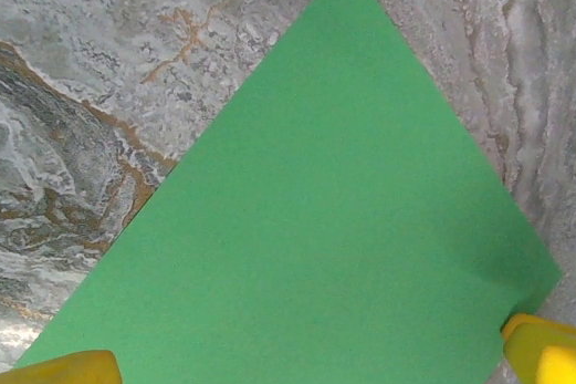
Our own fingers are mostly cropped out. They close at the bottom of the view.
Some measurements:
Q1. How much more forward travel do the fingers need to be level with the green sheet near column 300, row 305? Tell me briefly.
A1. About 0.055 metres.

Q2. Looking at the image, how far left or right of the fingertips is the green sheet? Tell me briefly.
A2. 0.009 metres to the left, approximately.

